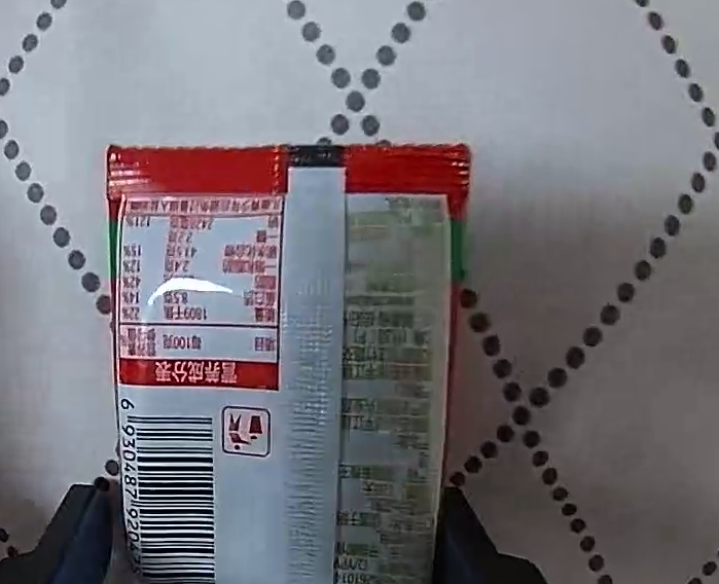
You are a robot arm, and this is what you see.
[INFO] camera-to-spot at pixel column 210, row 362 distance (cm): 9.4
[INFO] camera range to the spot at pixel column 243, row 67 (cm): 10.5
[INFO] the spot at pixel column 594, row 15 depth from viewpoint (cm): 10.3
[INFO] dist the spot at pixel column 278, row 508 to the spot at pixel column 210, row 362 (cm): 2.5
[INFO] the spot at pixel column 278, row 508 depth value (cm): 9.5
[INFO] est. distance the spot at pixel column 594, row 15 to the spot at pixel column 217, row 199 (cm): 7.5
[INFO] true distance the spot at pixel column 243, row 67 to the spot at pixel column 33, row 395 (cm): 7.2
[INFO] measured depth of the spot at pixel column 261, row 233 (cm): 9.4
